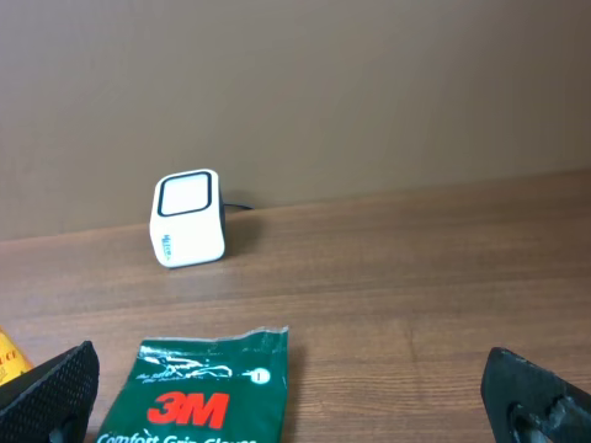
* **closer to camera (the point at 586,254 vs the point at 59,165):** point at 586,254
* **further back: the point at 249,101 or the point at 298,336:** point at 249,101
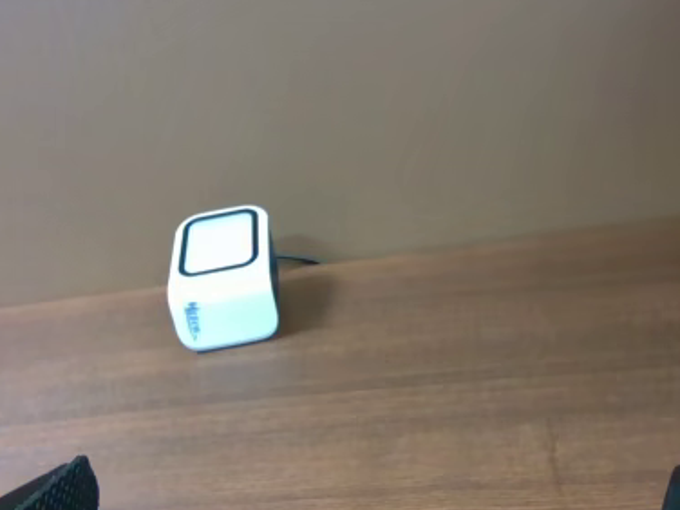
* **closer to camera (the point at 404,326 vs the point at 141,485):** point at 141,485
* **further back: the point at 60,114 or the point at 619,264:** point at 60,114
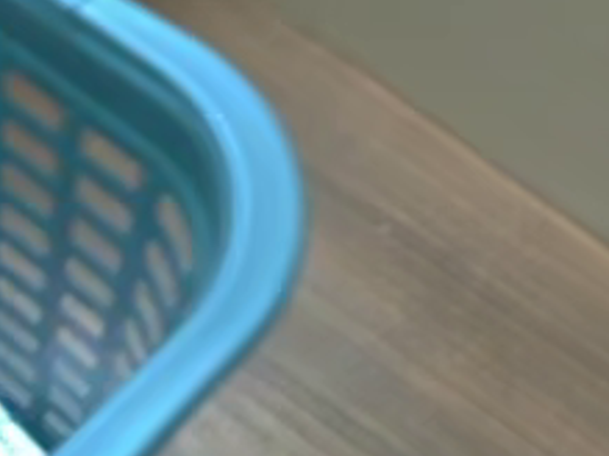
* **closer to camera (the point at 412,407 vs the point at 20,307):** point at 20,307
